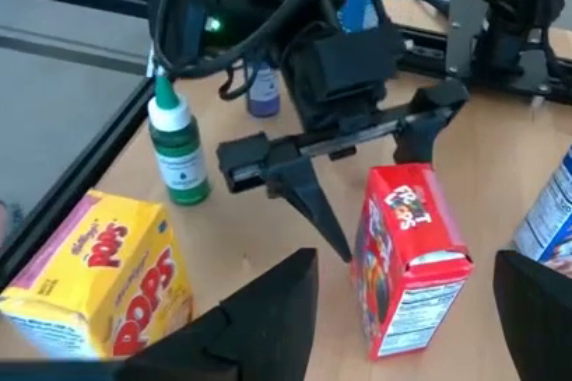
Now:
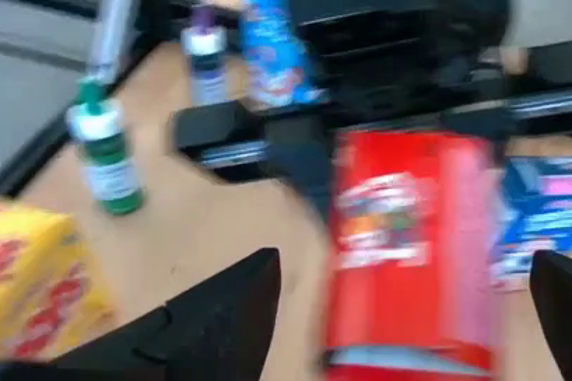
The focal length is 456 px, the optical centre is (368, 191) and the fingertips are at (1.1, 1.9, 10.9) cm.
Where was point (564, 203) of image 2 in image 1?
out of view
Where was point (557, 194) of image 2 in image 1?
out of view
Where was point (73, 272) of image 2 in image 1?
[163, 258]
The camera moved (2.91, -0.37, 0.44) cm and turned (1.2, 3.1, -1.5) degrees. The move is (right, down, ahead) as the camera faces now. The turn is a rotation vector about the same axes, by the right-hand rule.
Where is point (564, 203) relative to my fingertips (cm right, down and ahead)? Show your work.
In image 1: out of view, so can't triangulate
Depth by eye ~ 30.9 cm
Right of the camera = (x - centre x) * depth / focal length = (564 - 368) * 30.9 / 456 = 13.3 cm
Down from the camera = (y - centre y) * depth / focal length = (203 - 191) * 30.9 / 456 = 0.8 cm
From the fingertips = (right, down, depth) - fingertips = (13.3, 0.8, 30.9) - (1.1, 1.9, 10.9) = (12.2, -1.1, 20.0) cm
Between the fingers? no
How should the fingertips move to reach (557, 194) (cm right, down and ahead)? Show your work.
In image 1: out of view, so can't triangulate
Depth by eye ~ 30.0 cm
Right of the camera = (x - centre x) * depth / focal length = (557 - 368) * 30.0 / 456 = 12.4 cm
Down from the camera = (y - centre y) * depth / focal length = (194 - 191) * 30.0 / 456 = 0.2 cm
From the fingertips = (right, down, depth) - fingertips = (12.4, 0.2, 30.0) - (1.1, 1.9, 10.9) = (11.3, -1.7, 19.1) cm
Between the fingers? no
